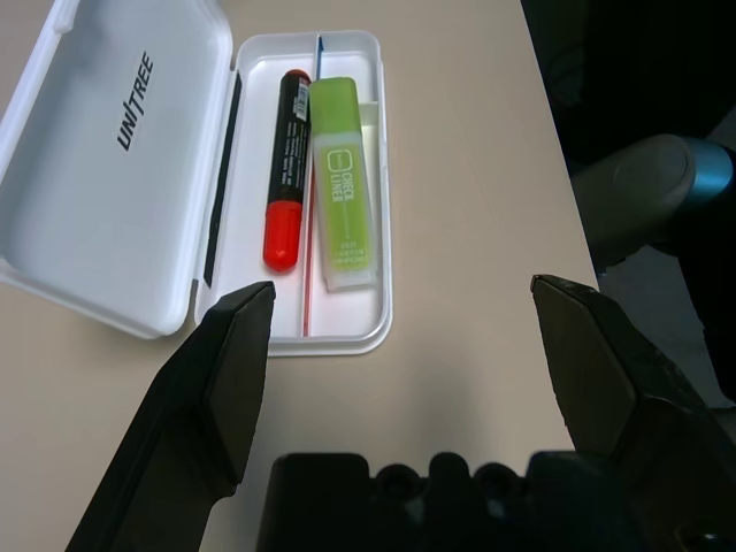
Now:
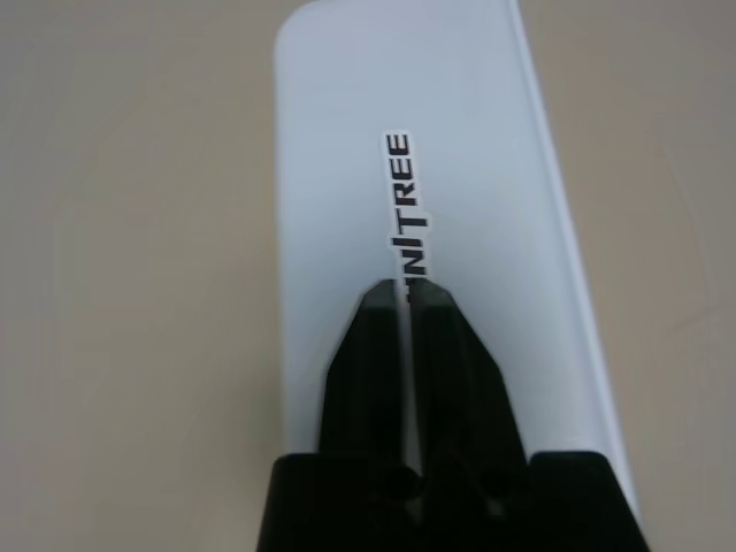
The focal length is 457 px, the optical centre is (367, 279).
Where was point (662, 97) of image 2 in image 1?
[449, 130]
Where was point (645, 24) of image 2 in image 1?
[448, 94]
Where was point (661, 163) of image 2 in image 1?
[442, 160]
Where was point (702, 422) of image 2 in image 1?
[434, 283]
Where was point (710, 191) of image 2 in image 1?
[462, 177]
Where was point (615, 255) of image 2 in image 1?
[409, 200]
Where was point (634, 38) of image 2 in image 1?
[441, 99]
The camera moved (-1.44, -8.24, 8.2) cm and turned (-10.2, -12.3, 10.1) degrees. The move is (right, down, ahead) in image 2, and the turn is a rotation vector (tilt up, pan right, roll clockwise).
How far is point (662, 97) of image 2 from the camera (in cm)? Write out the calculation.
In image 1: (449, 130)
Lens distortion: small
Without the rotation = (449, 130) rotated by (10.2, 12.3, -10.1) degrees = (527, -3)
Shift in x = 527 - 662 = -135 px
Pixels from centre = 527 - 367 = 160 px
Depth = (focal length * move right - pixels from centre * move ahead) / shift = (457 * (-1.44) - 160 * 8.2) / (-135) = (-658.08 - 1312) / (-135) = -1970.08 / (-135) = 14.6 cm
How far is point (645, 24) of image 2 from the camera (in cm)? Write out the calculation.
In image 1: (448, 94)
Lens distortion: small
Without the rotation = (448, 94) rotated by (10.2, 12.3, -10.1) degrees = (520, -47)
Shift in x = 520 - 645 = -125 px
Pixels from centre = 520 - 367 = 153 px
Depth = (focal length * move right - pixels from centre * move ahead) / shift = (457 * (-1.44) - 153 * 8.2) / (-125) = (-658.08 - 1254.6) / (-125) = -1912.68 / (-125) = 15.3 cm
